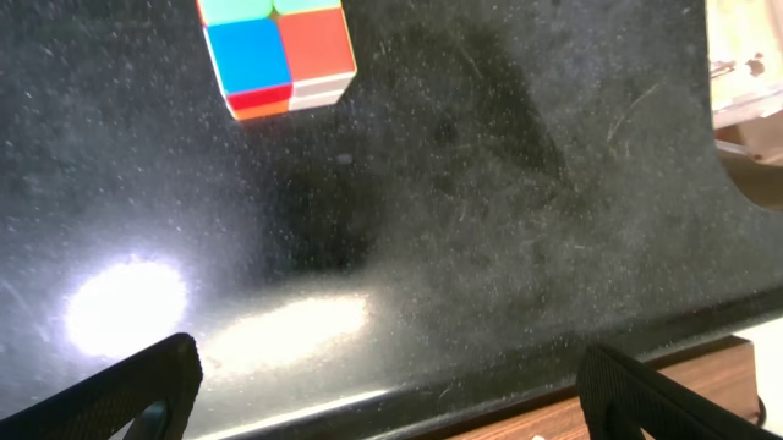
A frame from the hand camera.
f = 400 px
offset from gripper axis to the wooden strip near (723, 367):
right 21.1 cm; down 12.7 cm
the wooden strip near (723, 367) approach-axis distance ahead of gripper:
11.1 cm
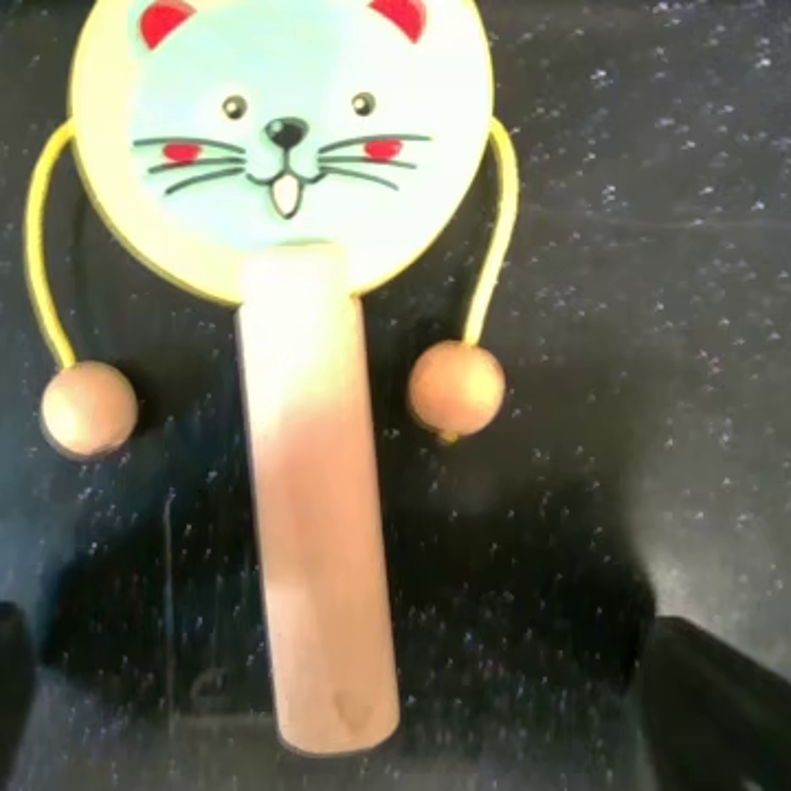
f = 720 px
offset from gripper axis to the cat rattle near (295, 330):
left 0.5 cm; up 4.3 cm
